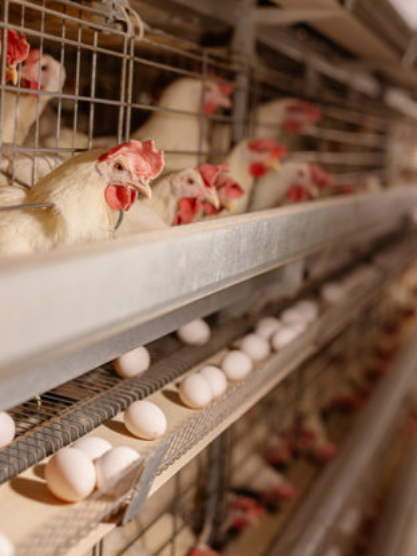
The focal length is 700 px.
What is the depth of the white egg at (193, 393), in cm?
124.7
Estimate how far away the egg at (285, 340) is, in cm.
169.5
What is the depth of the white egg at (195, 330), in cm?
163.9
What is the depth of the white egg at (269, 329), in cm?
180.0
